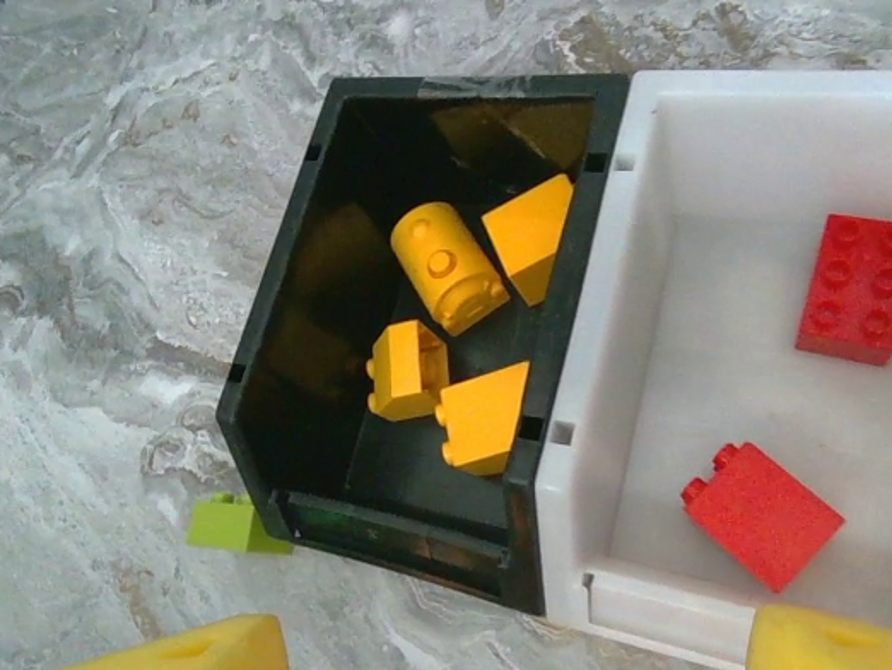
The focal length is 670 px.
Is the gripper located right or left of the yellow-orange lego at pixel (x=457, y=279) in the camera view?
right

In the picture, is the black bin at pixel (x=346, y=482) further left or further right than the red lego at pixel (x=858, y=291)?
left

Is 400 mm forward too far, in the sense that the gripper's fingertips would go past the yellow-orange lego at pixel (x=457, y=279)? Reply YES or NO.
YES

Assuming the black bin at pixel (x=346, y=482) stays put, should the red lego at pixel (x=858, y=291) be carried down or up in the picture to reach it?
down

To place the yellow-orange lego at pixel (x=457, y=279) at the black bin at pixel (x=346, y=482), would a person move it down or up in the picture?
down

